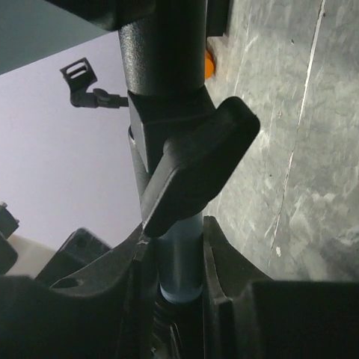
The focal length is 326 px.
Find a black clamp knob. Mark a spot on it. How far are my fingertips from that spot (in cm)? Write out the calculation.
Where the fingertips would meet: at (179, 219), depth ≈ 14.9 cm
Black clamp knob: at (198, 164), depth ≈ 7.7 cm
Ahead = object depth − fingertip depth = 7.7 − 14.9 = -7.2 cm
Right of the fingertips ≈ 0.7 cm
Down from the fingertips ≈ -2.2 cm
Straight-line distance = √(ahead² + right² + down²) = √((-7.2)² + 0.7² + (-2.2)²) = 7.6 cm
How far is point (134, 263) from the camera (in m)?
0.085
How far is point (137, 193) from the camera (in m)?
0.789
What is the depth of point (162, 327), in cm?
12.6
